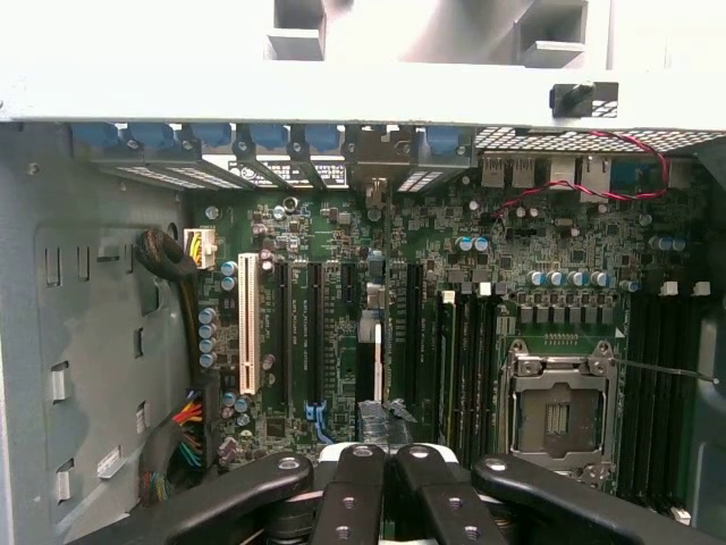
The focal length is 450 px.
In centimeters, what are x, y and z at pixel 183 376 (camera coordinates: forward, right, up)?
(27.7, -11.1, -6.1)

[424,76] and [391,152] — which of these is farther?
[391,152]

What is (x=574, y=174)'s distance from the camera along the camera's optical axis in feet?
0.81

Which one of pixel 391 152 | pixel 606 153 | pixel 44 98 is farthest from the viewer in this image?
pixel 606 153

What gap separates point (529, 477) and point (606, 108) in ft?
0.34

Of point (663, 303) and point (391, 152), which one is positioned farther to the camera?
point (663, 303)

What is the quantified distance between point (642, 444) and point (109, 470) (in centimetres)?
31.2

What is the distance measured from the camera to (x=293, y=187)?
0.27m

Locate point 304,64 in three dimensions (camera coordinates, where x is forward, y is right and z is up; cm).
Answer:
(12.3, -1.6, 5.9)

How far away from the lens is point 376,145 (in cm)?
16.1

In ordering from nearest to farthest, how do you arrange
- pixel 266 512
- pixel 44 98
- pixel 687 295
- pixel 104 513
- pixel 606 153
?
pixel 266 512
pixel 44 98
pixel 104 513
pixel 606 153
pixel 687 295

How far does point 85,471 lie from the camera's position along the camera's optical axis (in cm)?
17.9

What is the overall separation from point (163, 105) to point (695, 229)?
1.013 feet

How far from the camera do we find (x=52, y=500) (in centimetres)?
16.0

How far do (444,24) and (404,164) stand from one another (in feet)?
0.56

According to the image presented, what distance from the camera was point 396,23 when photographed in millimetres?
280

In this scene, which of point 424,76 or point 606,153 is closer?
point 424,76

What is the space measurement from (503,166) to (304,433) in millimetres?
206

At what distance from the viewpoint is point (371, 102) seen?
12.5 centimetres

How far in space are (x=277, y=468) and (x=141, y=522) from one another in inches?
1.12

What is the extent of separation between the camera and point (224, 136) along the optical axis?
0.514ft

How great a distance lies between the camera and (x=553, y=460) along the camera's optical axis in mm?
288

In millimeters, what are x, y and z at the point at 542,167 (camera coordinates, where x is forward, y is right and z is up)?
(262, 107, 65)
